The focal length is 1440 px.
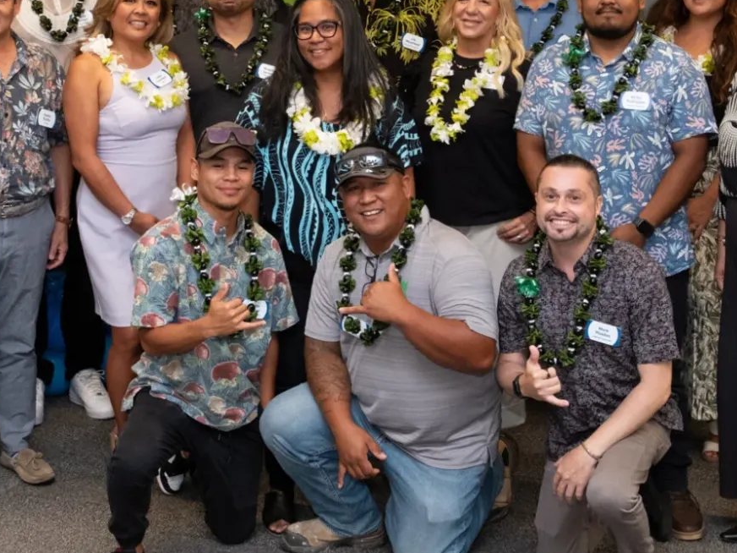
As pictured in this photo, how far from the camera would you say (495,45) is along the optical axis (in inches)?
167

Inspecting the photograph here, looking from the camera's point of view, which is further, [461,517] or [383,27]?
[383,27]

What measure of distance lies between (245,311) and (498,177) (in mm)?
981

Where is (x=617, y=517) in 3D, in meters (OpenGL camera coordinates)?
(0.57, -0.55, -3.37)

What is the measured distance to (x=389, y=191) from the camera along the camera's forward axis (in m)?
3.53

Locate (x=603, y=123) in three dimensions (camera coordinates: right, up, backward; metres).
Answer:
(0.65, 0.42, -3.95)

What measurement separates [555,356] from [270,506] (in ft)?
3.29

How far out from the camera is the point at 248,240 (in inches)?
149

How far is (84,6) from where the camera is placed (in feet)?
16.2

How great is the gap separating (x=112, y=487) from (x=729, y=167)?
1.76 m

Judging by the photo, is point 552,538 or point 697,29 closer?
point 552,538

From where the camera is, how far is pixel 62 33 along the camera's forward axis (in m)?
4.86

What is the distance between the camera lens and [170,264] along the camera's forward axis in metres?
3.68

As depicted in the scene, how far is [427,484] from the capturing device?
12.2 ft

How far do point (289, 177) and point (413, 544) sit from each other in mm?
1044

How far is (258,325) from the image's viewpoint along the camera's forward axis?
377 cm

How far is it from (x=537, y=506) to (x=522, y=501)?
1.22 ft

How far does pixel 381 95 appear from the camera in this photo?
3967mm

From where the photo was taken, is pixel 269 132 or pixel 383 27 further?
pixel 383 27

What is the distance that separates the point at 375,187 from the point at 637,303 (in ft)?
2.25

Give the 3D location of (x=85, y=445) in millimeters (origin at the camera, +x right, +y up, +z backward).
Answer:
(-926, -549, -4760)
